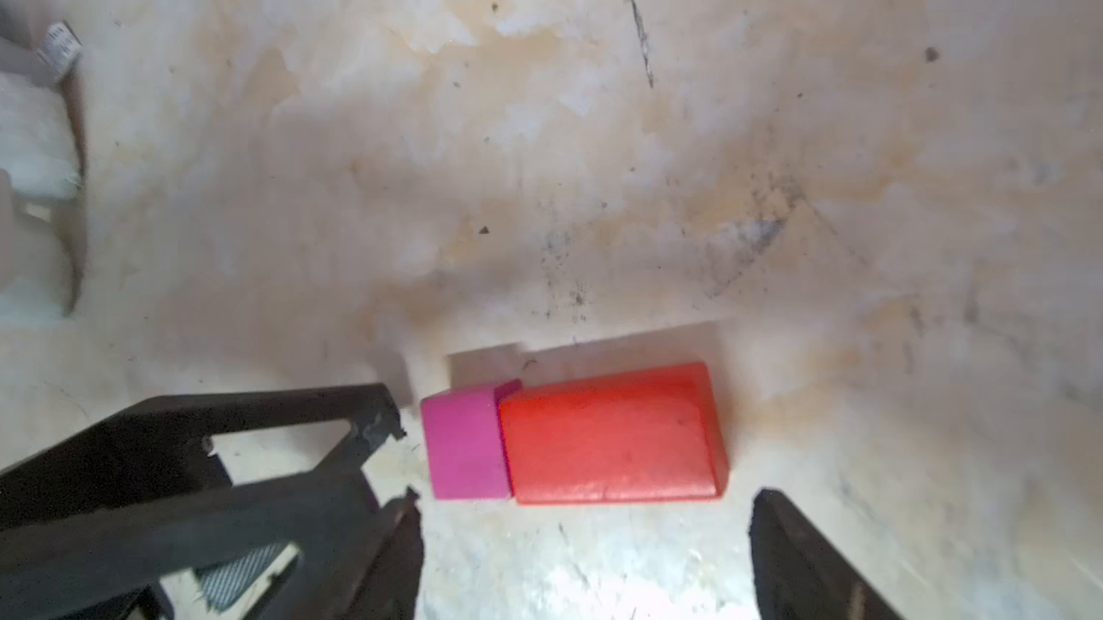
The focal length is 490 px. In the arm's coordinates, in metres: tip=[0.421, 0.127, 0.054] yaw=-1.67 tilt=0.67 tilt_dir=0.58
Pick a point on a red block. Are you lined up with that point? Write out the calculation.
Red block: pixel (616, 437)
Where the gripper would land, going straight down: (639, 476)
Offset right in the image ≈ -0.007 m
Offset up in the image ≈ 0.008 m
Image right, in the arm's axes = (cos(yaw), sin(yaw)) = (cos(-1.67), sin(-1.67)) = (-0.099, -0.995)
Image up, in the arm's axes = (-sin(yaw), cos(yaw)) = (0.995, -0.099)
Move = offset right × image right + offset up × image up = -0.007 × (-0.099, -0.995) + 0.008 × (0.995, -0.099) = (0.009, 0.006) m
Target = tip + move = (0.421, 0.127) + (0.009, 0.006) = (0.430, 0.133) m
Length of the move = √(0.009² + 0.006²) = 0.011 m
Lined up (within 0.02 m)? 0.011 < 0.02, so yes
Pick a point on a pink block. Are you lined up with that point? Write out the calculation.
Pink block: pixel (465, 450)
Where the gripper would land, going straight down: (639, 476)
Offset right in the image ≈ -0.056 m
Offset up in the image ≈ -0.003 m
Image right, in the arm's axes = (cos(yaw), sin(yaw)) = (cos(-1.67), sin(-1.67)) = (-0.099, -0.995)
Image up, in the arm's axes = (-sin(yaw), cos(yaw)) = (0.995, -0.099)
Move = offset right × image right + offset up × image up = -0.056 × (-0.099, -0.995) + (-0.003) × (0.995, -0.099) = (0.003, 0.056) m
Target = tip + move = (0.421, 0.127) + (0.003, 0.056) = (0.424, 0.183) m
Length of the move = √(0.003² + 0.056²) = 0.056 m
Lined up (within 0.02 m)? 0.056 ≥ 0.02, so no
